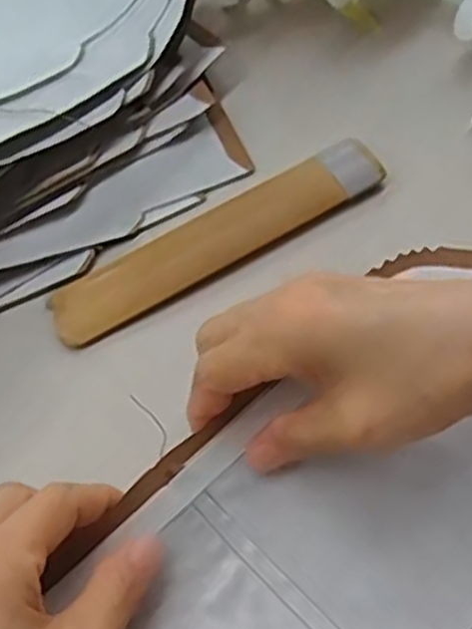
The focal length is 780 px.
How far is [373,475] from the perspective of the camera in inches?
12.56

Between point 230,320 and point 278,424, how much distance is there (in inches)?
1.77

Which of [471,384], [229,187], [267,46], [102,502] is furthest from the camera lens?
[267,46]

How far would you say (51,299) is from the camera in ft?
1.172

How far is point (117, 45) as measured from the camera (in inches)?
15.05

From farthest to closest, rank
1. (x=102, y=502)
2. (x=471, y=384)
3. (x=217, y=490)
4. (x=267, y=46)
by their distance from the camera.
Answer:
(x=267, y=46), (x=217, y=490), (x=102, y=502), (x=471, y=384)

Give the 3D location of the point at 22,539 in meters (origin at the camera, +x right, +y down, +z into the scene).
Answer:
(-0.067, 0.071, 0.240)

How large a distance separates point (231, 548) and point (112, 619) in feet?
0.224

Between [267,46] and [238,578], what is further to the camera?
[267,46]

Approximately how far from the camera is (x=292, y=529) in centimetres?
30.7

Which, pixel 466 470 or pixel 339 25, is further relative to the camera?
pixel 339 25

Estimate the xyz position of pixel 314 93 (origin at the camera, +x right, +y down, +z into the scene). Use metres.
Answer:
(0.042, -0.117, 0.422)

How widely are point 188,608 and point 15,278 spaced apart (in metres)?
0.167

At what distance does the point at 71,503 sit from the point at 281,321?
3.83 inches

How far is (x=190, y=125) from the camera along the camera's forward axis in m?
0.395

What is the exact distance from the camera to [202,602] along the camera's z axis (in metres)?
0.294

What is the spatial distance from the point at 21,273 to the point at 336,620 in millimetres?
204

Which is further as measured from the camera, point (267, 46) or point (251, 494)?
point (267, 46)

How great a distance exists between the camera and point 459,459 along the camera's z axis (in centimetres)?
32.3

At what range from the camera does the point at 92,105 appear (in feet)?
1.214

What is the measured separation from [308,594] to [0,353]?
17.1 centimetres

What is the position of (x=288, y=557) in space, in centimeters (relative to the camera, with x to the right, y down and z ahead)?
(2.1, 9.6, 30.2)

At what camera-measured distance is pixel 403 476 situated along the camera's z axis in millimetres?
320
